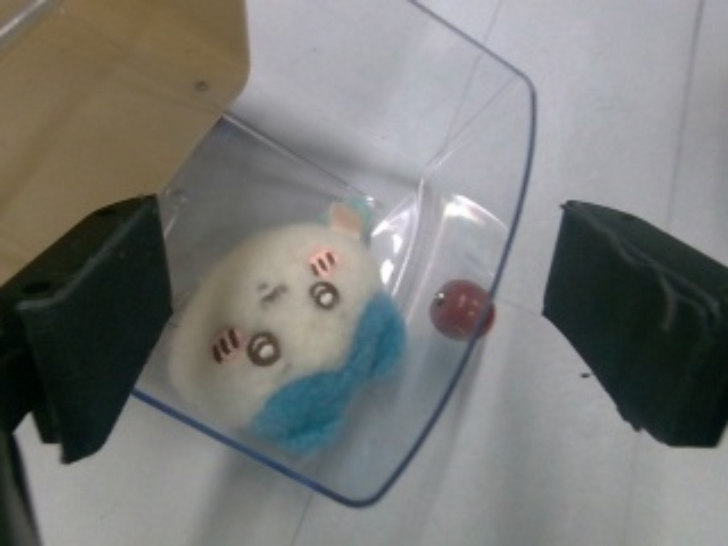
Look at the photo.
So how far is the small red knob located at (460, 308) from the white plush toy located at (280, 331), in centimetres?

4.9 cm

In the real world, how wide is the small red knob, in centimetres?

1.7 cm

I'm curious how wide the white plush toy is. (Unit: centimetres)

6.3 cm

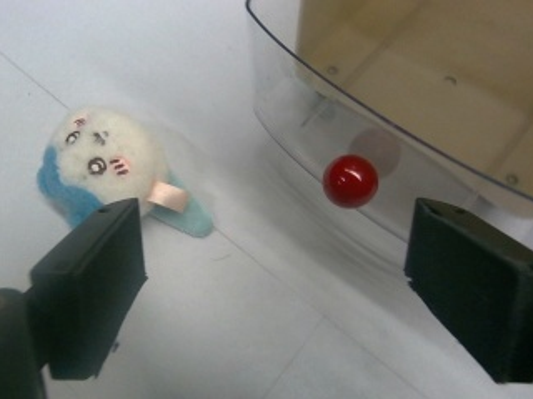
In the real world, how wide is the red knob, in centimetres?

1.8 cm

